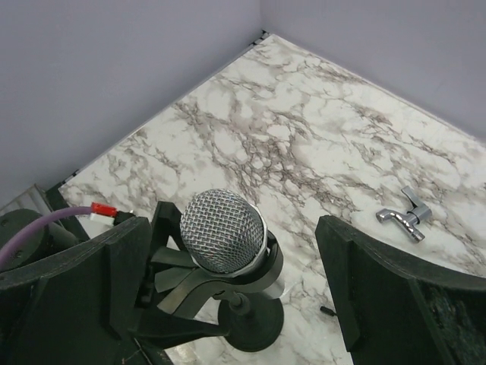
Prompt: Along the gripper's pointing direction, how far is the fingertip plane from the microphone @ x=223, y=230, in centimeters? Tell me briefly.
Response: The remaining forward travel before the fingers are even with the microphone @ x=223, y=230 is 2.6 cm.

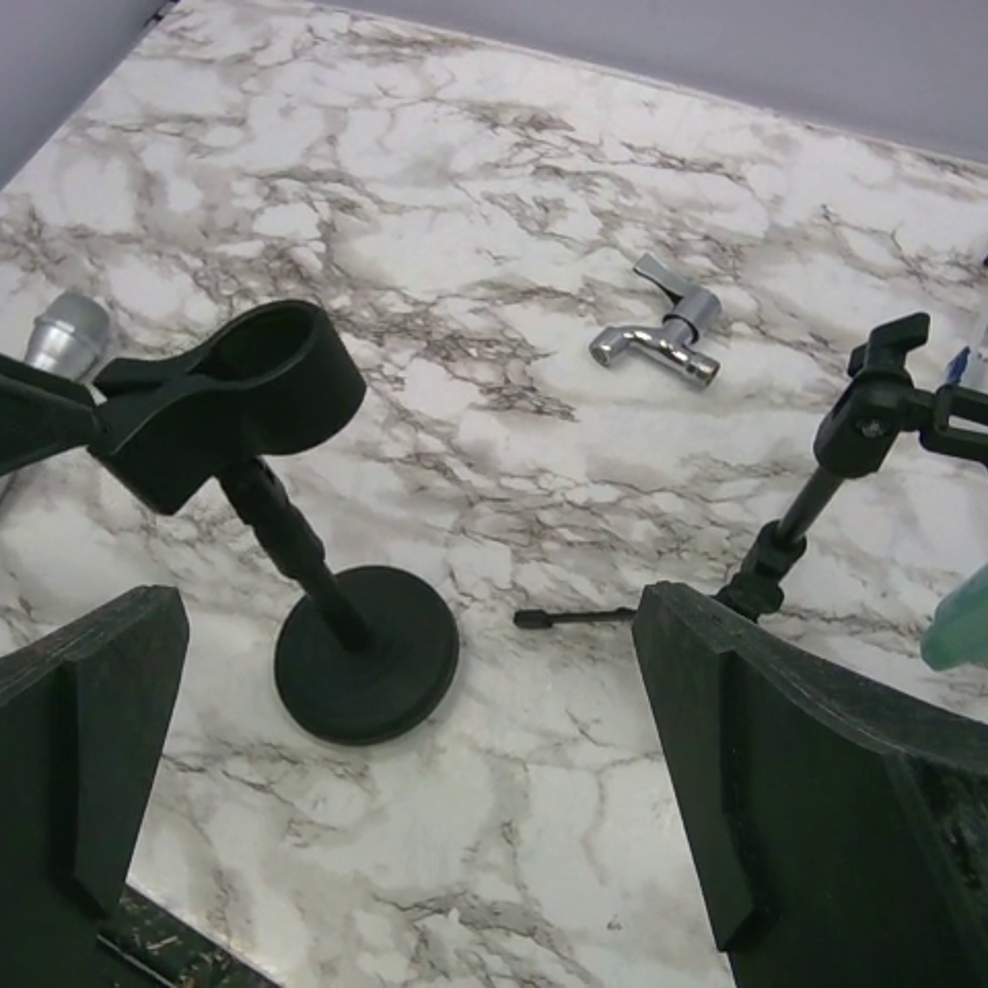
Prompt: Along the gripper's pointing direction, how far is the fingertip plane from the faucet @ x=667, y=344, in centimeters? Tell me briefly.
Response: The remaining forward travel before the fingers are even with the faucet @ x=667, y=344 is 34.4 cm.

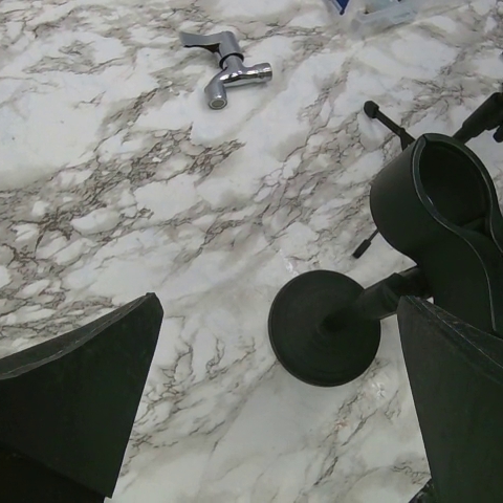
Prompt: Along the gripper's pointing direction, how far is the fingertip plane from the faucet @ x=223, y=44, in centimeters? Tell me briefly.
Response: The remaining forward travel before the fingers are even with the faucet @ x=223, y=44 is 37.6 cm.

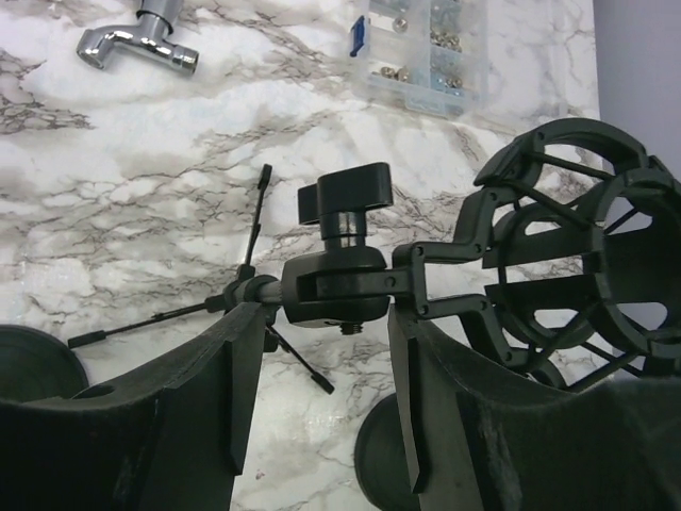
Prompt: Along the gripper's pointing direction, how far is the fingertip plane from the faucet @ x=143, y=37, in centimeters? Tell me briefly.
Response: The remaining forward travel before the fingers are even with the faucet @ x=143, y=37 is 25.5 cm.

